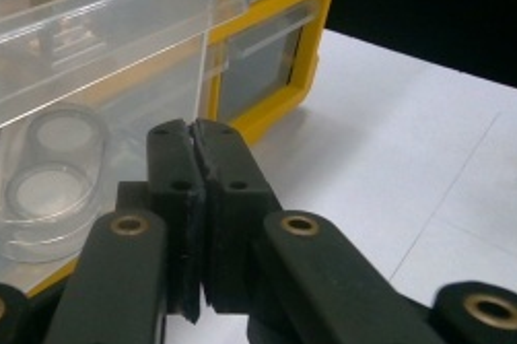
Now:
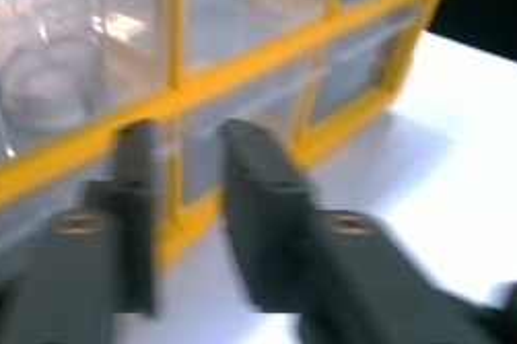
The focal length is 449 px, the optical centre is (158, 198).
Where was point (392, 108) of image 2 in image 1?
[303, 104]
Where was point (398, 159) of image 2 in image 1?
[310, 152]
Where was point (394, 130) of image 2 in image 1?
[306, 126]
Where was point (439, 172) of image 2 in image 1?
[348, 161]
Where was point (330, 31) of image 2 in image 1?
[227, 30]
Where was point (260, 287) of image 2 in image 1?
on the gripper
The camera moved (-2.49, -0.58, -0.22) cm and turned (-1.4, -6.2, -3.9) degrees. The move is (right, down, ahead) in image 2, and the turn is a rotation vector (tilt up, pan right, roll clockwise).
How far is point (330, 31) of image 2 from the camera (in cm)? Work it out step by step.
Same point in image 1: (227, 30)
Lens distortion: small
With the camera's turn undone = (227, 30) rotated by (1.4, 6.2, 3.9) degrees = (291, 20)
Disparity in x = 291 - 330 = -39 px
Pixels from centre = 291 - 158 = 133 px
Depth = (focal length * move right - pixels from centre * move ahead) / disparity = (449 * (-2.49) - 133 * (-0.22)) / (-39) = (-1118.01 - (-29.26)) / (-39) = -1088.75 / (-39) = 27.9 cm
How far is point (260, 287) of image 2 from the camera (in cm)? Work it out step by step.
Same point in image 1: it moves with the camera, so can't triangulate
Estimated depth: about 9.4 cm
